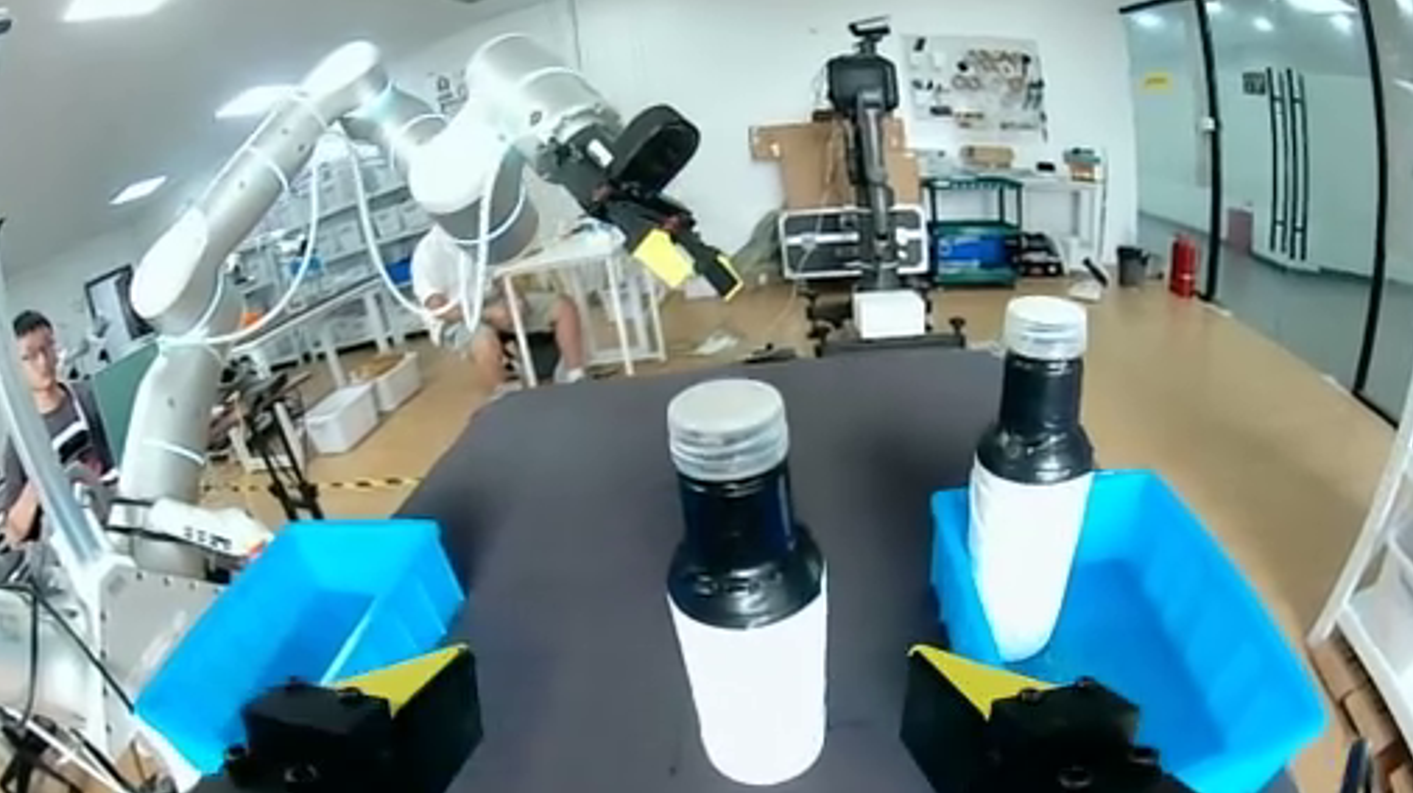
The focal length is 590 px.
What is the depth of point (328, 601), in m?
0.410
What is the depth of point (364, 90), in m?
0.616
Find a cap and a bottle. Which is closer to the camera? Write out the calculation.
Cap: at (727, 425), depth ≈ 18.4 cm
Bottle: at (744, 579), depth ≈ 20.5 cm
Depths: 18.4 < 20.5
Closer to the camera: cap
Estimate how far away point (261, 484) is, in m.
2.457
